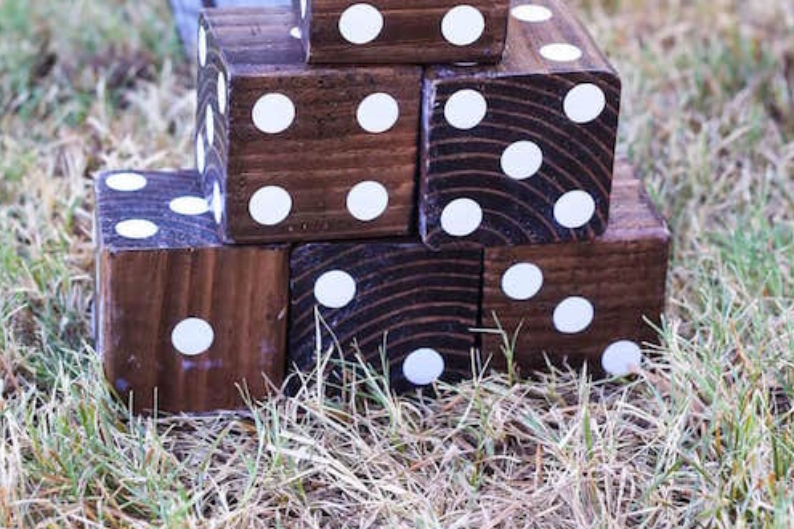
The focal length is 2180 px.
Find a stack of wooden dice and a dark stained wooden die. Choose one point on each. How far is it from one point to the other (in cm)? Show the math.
Stack of wooden dice: at (385, 154), depth ≈ 101.9 cm
Dark stained wooden die: at (522, 138), depth ≈ 102.4 cm
Difference in the image plane ≈ 6.5 cm
Depth difference = 102.4 - 101.9 = 0.5 cm
Total distance = sqrt(difference in the image plane^2 + depth difference^2) = sqrt(6.5^2 + 0.5^2) = 6.5 cm
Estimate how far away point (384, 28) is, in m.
1.00
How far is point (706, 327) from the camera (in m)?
1.08
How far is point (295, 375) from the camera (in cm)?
105.3
